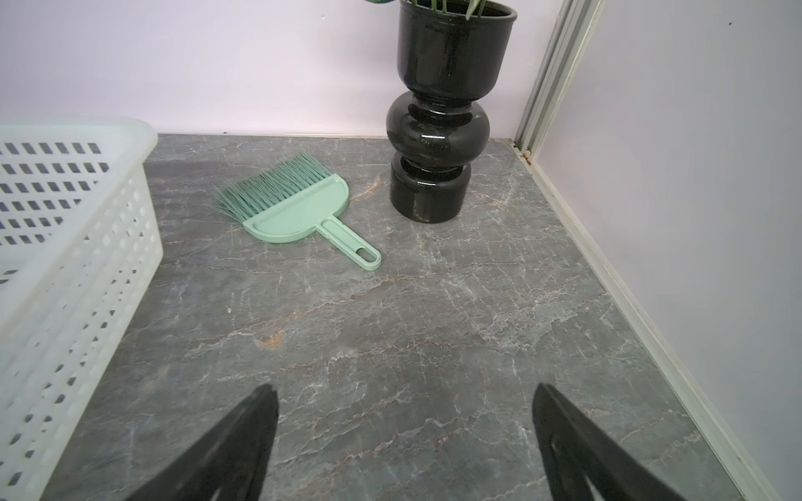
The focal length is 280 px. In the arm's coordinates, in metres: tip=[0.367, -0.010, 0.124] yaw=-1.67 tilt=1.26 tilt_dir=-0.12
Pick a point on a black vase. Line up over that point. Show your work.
Black vase: pixel (452, 49)
Going straight down, the gripper lands at: (395, 469)
Offset right in the picture ≈ 0.032 m
Offset up in the picture ≈ 0.205 m
Picture right, in the arm's axes = (cos(yaw), sin(yaw)) = (cos(-1.67), sin(-1.67)) = (-0.099, -0.995)
Picture up, in the arm's axes = (-sin(yaw), cos(yaw)) = (0.995, -0.099)
Move = offset right × picture right + offset up × picture up = 0.032 × (-0.099, -0.995) + 0.205 × (0.995, -0.099) = (0.201, -0.052) m
Goal = tip + move = (0.367, -0.010) + (0.201, -0.052) = (0.568, -0.062) m
Length of the move = √(0.201² + (-0.052)²) = 0.208 m
Lined up before the move (within 0.02 m)? 0.208 ≥ 0.02, so no
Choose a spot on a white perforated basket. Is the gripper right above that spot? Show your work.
White perforated basket: pixel (79, 232)
Going straight down, the gripper lands at: (395, 469)
Offset right in the picture ≈ -0.172 m
Offset up in the picture ≈ 0.076 m
Picture right, in the arm's axes = (cos(yaw), sin(yaw)) = (cos(-1.67), sin(-1.67)) = (-0.099, -0.995)
Picture up, in the arm's axes = (-sin(yaw), cos(yaw)) = (0.995, -0.099)
Move = offset right × picture right + offset up × picture up = -0.172 × (-0.099, -0.995) + 0.076 × (0.995, -0.099) = (0.093, 0.164) m
Goal = tip + move = (0.367, -0.010) + (0.093, 0.164) = (0.460, 0.154) m
Length of the move = √(0.093² + 0.164²) = 0.189 m
Lined up (within 0.02 m)? 0.189 ≥ 0.02, so no
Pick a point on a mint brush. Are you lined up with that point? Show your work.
Mint brush: pixel (288, 202)
Going straight down, the gripper lands at: (395, 469)
Offset right in the picture ≈ -0.124 m
Offset up in the picture ≈ 0.219 m
Picture right, in the arm's axes = (cos(yaw), sin(yaw)) = (cos(-1.67), sin(-1.67)) = (-0.099, -0.995)
Picture up, in the arm's axes = (-sin(yaw), cos(yaw)) = (0.995, -0.099)
Move = offset right × picture right + offset up × picture up = -0.124 × (-0.099, -0.995) + 0.219 × (0.995, -0.099) = (0.230, 0.102) m
Goal = tip + move = (0.367, -0.010) + (0.230, 0.102) = (0.597, 0.092) m
Length of the move = √(0.230² + 0.102²) = 0.252 m
Lined up (within 0.02 m)? 0.252 ≥ 0.02, so no
